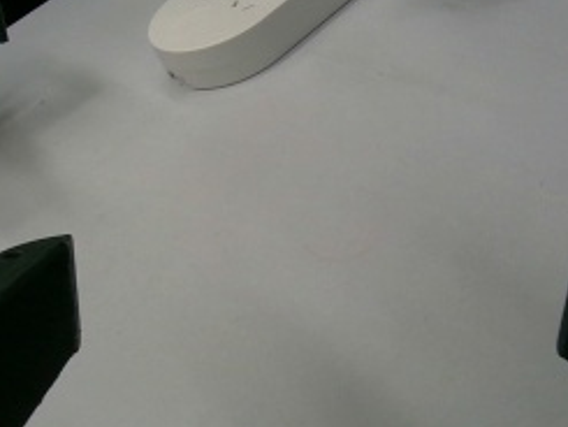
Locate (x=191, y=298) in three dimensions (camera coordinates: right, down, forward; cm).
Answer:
(-4.1, 3.8, 22.3)

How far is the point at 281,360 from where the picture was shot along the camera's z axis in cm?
19.1

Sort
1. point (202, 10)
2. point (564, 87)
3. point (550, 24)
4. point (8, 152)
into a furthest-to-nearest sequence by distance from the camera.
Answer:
point (8, 152) > point (202, 10) > point (550, 24) > point (564, 87)

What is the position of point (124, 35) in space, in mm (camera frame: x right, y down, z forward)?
(-132, -146, 409)

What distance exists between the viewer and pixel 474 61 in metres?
0.260

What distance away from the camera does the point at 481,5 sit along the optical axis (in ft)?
0.937

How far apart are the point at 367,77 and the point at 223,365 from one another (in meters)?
0.171

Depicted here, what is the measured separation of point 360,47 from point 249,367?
0.645 ft

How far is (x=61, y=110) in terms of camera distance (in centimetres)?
36.6

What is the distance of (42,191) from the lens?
30.9 cm

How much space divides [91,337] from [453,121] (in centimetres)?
19.5

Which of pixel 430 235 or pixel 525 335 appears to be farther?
pixel 430 235

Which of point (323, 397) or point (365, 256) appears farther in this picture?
point (365, 256)

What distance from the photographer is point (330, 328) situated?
7.61 inches

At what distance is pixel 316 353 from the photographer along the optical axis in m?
0.188

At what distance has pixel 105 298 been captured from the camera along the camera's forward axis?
238 millimetres

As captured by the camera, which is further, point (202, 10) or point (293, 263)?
point (202, 10)

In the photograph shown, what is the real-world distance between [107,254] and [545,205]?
202mm

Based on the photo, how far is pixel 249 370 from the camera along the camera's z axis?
0.193 metres

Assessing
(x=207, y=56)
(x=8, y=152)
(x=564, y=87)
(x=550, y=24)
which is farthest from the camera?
(x=8, y=152)

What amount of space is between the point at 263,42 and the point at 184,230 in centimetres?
12.8

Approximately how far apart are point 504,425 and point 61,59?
16.49 inches

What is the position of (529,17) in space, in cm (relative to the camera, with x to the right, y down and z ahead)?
(12.9, -10.3, 26.8)
